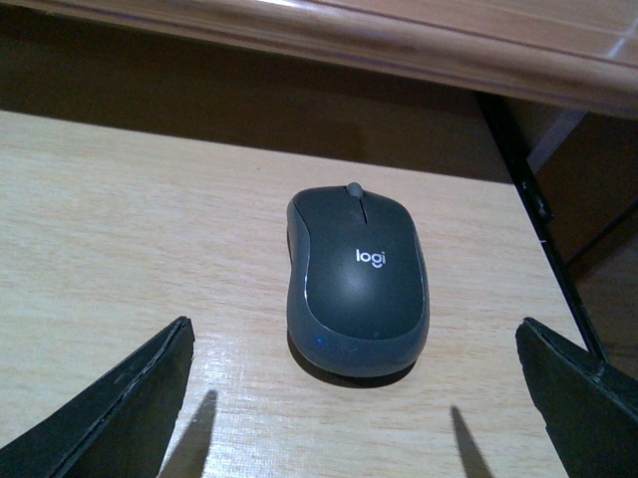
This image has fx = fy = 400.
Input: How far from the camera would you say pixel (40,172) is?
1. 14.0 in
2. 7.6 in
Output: 2.
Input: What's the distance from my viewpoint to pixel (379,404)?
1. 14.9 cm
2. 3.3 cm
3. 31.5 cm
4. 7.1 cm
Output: 1.
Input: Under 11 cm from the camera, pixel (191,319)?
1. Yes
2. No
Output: 2.
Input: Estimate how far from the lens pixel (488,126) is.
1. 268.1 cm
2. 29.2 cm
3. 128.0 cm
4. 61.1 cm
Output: 2.
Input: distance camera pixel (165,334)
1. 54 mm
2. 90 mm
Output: 2.
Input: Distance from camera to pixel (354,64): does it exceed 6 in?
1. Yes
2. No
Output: 1.
